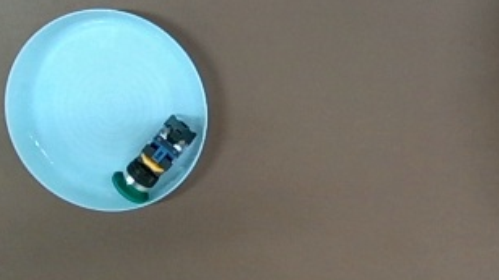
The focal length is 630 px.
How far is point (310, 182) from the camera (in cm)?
57.8
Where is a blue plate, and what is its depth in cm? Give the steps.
Position in the image: (96, 81)
Opposite edges: (5, 110), (206, 110)
Apparent size = 206 - 5 = 201 px
True size ≈ 18.4 cm
Depth = focal length × true size / apparent size = 630 × 18.4 / 201 = 57.7 cm
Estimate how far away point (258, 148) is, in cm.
57.6
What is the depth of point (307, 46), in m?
0.559
